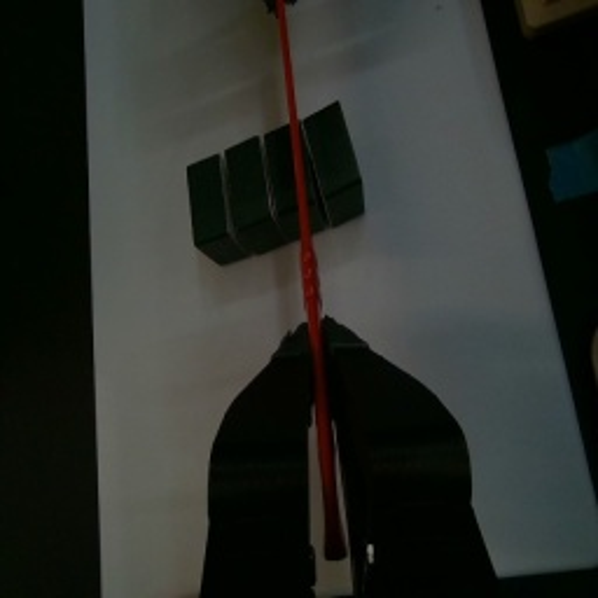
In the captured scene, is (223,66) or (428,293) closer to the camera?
(428,293)

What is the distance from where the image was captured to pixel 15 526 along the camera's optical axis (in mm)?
245

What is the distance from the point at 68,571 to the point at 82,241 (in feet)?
0.54

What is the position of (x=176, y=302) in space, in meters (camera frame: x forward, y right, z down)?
(0.239, -0.082, 0.001)

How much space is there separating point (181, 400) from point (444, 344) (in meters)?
0.16

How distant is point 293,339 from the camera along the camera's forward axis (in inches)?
4.69

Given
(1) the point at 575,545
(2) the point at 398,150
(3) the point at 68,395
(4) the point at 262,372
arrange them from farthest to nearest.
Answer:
(3) the point at 68,395
(2) the point at 398,150
(1) the point at 575,545
(4) the point at 262,372

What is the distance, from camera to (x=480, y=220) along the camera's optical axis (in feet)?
0.67

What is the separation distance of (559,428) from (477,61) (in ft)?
0.53

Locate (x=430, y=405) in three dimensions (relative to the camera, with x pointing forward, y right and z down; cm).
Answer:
(8.2, 2.9, 1.8)

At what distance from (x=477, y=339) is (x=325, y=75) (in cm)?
15.4

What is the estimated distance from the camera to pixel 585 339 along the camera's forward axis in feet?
0.60

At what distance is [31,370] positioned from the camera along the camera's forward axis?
260 mm

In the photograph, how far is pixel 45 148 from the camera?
0.29m

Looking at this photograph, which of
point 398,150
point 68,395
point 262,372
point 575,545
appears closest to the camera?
point 262,372

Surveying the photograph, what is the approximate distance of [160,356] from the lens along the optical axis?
0.24 metres

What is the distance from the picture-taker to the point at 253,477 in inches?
2.78

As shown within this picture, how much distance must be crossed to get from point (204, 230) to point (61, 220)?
148 mm

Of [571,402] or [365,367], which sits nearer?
[365,367]

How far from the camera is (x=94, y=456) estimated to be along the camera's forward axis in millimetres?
238

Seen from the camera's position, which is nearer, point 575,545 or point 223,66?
point 575,545

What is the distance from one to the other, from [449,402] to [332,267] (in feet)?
0.28

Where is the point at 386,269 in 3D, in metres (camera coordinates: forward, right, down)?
(0.211, 0.049, -0.013)
